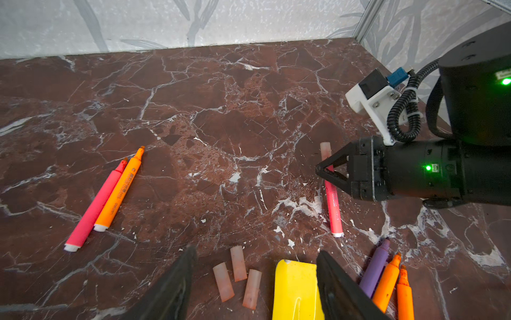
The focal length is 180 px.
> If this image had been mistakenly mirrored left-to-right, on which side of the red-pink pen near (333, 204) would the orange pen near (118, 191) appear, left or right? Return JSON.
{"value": "right"}
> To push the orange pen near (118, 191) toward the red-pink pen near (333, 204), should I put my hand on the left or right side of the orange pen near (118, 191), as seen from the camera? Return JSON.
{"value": "left"}
